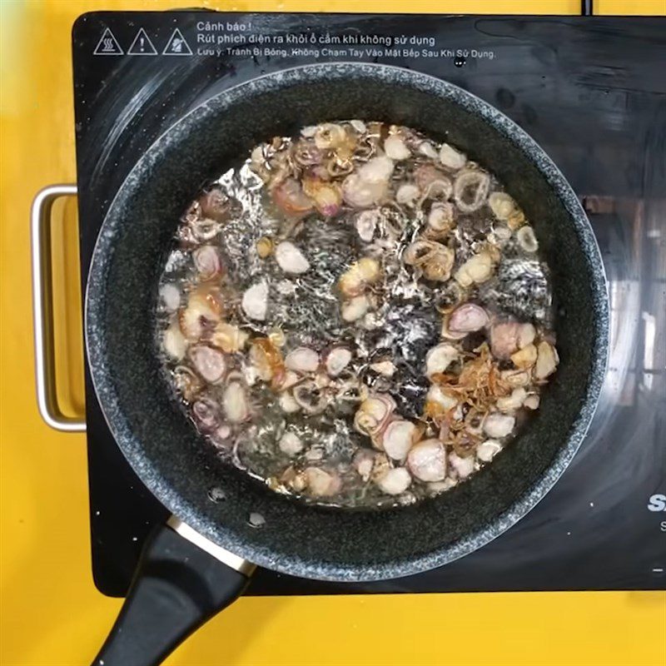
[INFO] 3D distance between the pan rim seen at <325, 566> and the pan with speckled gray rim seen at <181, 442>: 10 centimeters.
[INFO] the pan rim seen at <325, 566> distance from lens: 59 centimeters.
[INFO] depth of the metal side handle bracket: 62 centimeters.
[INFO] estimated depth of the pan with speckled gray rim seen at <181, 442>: 63 centimeters.
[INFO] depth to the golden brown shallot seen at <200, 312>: 63 centimeters.
